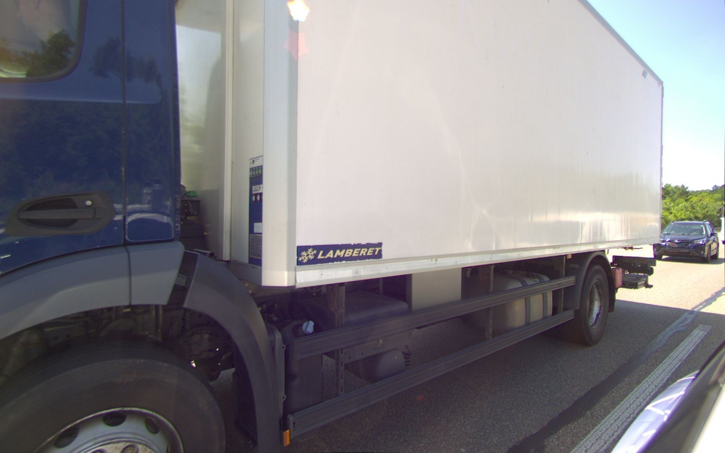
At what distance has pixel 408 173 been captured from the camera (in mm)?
2279

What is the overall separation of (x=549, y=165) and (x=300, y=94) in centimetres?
284

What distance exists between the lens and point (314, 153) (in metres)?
1.86

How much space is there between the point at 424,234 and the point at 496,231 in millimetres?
855

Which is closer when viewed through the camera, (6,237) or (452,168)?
(6,237)

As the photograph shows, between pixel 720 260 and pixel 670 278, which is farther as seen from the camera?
pixel 720 260

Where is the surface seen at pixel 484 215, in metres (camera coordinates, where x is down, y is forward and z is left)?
(-0.05, 2.93, -0.99)

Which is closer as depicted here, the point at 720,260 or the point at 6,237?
the point at 6,237

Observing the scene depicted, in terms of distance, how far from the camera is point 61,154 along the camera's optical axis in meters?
1.36

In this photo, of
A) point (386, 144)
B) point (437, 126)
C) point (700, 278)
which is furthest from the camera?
point (700, 278)

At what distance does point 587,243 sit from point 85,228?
4.57m

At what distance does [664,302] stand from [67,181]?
9208mm

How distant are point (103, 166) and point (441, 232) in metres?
1.97

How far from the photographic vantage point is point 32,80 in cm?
132

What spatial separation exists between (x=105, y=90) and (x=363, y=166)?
1229mm

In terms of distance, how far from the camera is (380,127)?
2046 millimetres

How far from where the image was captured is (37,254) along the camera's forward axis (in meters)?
1.31

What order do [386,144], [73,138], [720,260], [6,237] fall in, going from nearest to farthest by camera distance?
[6,237] < [73,138] < [386,144] < [720,260]

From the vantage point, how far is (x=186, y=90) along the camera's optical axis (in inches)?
77.5

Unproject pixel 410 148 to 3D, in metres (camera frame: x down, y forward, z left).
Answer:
(-0.46, 2.41, -0.34)

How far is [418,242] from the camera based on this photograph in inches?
94.8

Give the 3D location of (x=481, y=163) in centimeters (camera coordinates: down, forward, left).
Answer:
(-44, 292, -97)

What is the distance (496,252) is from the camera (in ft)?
9.74
